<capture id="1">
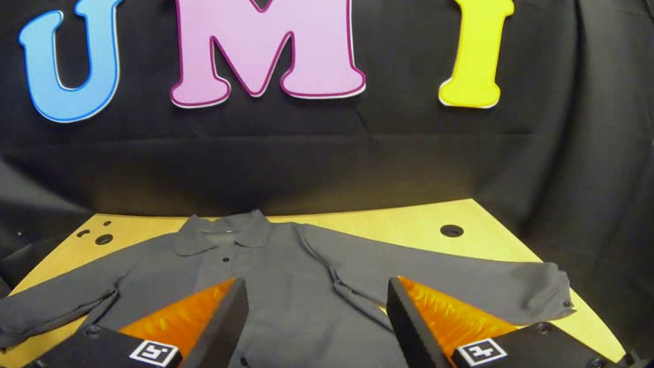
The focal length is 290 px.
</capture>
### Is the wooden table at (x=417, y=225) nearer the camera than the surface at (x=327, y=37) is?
no

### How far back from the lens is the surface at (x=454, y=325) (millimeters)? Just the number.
93

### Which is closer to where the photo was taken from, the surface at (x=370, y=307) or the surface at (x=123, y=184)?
surface at (x=370, y=307)

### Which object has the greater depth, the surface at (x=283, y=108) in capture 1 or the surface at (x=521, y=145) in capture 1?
surface at (x=521, y=145) in capture 1

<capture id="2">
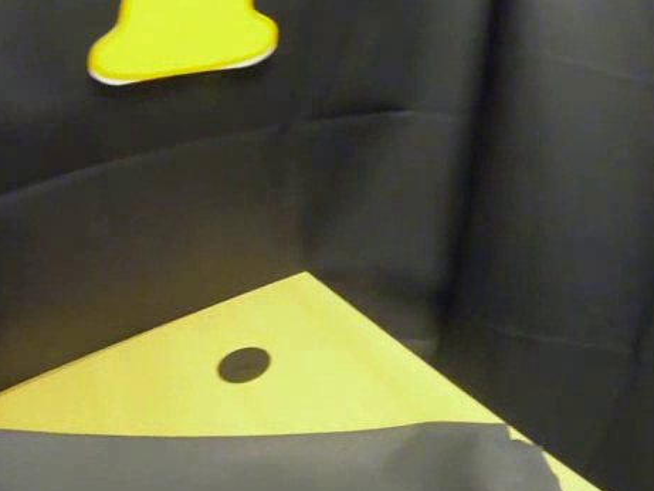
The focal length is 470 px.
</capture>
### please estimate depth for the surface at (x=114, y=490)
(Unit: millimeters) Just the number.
283

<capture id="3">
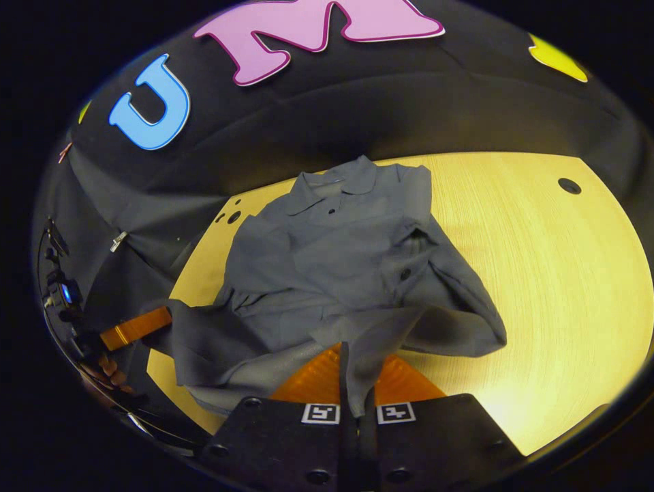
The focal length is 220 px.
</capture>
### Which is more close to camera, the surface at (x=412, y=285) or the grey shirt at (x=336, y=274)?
surface at (x=412, y=285)

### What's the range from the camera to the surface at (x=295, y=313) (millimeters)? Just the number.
291

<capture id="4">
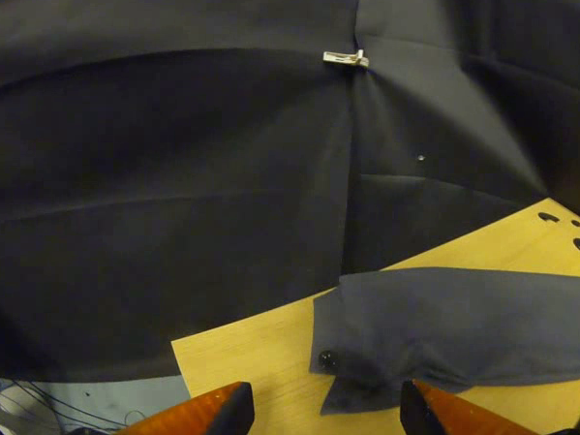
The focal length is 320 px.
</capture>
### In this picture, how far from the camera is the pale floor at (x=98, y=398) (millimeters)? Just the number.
825

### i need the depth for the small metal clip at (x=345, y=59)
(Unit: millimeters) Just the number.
565

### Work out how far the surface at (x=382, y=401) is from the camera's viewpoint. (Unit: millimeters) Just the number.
179

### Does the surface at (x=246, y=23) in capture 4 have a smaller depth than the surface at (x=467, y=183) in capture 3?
no

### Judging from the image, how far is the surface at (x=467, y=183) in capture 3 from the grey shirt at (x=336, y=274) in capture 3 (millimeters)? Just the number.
302

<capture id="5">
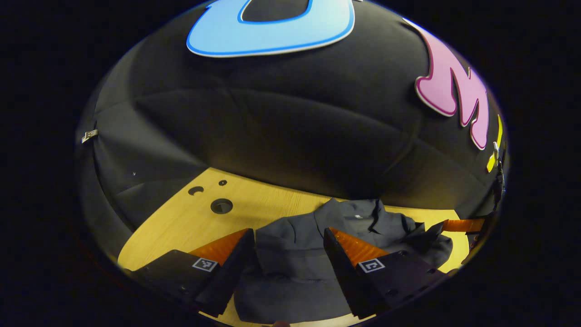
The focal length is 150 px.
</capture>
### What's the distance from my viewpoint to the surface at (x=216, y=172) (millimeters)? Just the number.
415

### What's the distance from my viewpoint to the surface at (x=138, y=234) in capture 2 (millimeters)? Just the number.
465

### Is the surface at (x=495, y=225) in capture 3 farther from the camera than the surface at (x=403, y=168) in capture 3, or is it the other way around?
surface at (x=403, y=168) in capture 3

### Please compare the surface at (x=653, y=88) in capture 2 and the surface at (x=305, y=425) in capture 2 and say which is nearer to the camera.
surface at (x=305, y=425) in capture 2

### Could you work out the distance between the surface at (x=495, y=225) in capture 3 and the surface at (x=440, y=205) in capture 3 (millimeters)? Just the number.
102

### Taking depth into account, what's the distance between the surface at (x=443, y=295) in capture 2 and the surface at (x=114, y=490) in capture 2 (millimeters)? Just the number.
551

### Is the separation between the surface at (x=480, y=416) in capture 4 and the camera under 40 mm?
no

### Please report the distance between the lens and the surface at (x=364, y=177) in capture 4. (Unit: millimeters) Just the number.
669

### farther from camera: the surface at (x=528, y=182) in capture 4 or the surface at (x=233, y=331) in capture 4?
surface at (x=528, y=182) in capture 4

